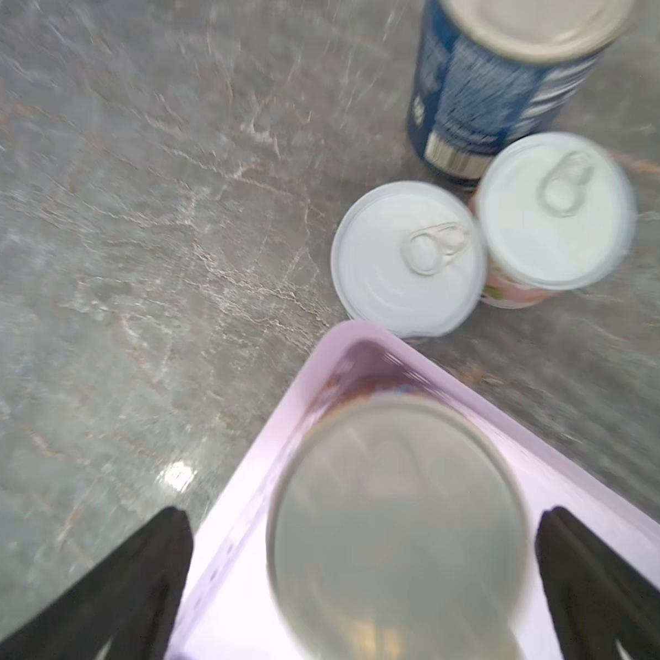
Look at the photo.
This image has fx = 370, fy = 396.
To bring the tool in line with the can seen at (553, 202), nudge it right.
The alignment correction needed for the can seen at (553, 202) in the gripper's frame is 0.090 meters right and 0.057 meters up.
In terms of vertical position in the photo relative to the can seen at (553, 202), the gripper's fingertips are further down.
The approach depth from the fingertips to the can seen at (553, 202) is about 0.119 meters.
